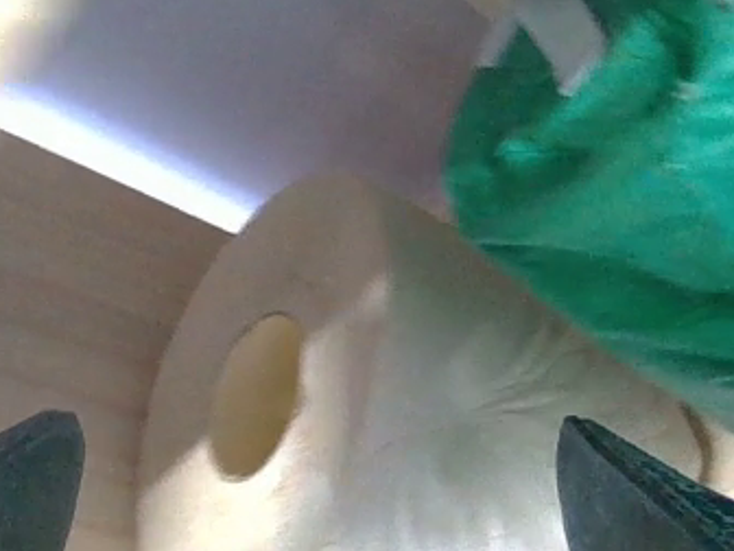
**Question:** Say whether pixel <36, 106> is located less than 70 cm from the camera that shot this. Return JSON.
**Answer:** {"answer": true}

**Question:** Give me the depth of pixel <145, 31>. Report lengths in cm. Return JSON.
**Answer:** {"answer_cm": 32.9}

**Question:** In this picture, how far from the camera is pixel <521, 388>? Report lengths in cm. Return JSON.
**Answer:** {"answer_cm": 18.1}

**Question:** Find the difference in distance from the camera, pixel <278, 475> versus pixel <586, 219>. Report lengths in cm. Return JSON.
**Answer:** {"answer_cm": 7.8}

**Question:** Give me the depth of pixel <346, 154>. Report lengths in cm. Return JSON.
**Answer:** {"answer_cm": 37.5}

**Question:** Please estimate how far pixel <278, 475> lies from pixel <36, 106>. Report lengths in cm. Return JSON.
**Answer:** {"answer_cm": 23.1}

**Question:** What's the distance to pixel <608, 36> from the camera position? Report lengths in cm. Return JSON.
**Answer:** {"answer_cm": 13.8}

